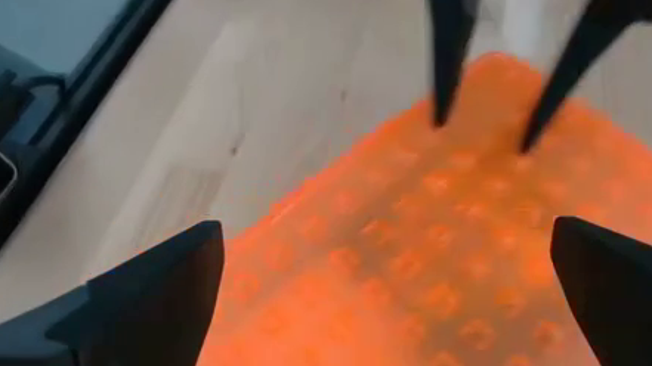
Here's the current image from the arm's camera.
What is the depth separation between pixel (531, 177) and pixel (385, 18), the farther of the two?
(1) 11.7 cm (2) 7.3 cm
=> 1
what depth is pixel (627, 124) at
(1) 15.8 cm (2) 28.1 cm (3) 8.9 cm
=> 2
What's the distance to pixel (595, 188) from the camera position?
(1) 5.6 cm (2) 10.8 cm (3) 21.0 cm
=> 3
Guess how far pixel (73, 211) is from the lens.
(1) 73.0 cm (2) 26.5 cm (3) 44.0 cm
=> 2
Report the depth value at pixel (136, 76).
(1) 54.8 cm (2) 31.3 cm
=> 2
What's the depth to pixel (76, 275)?
(1) 24.7 cm (2) 14.0 cm
=> 1
What is the distance between pixel (595, 188) and pixel (627, 124), measured point to point?
(1) 2.6 cm (2) 10.2 cm (3) 4.1 cm (4) 6.5 cm
=> 2
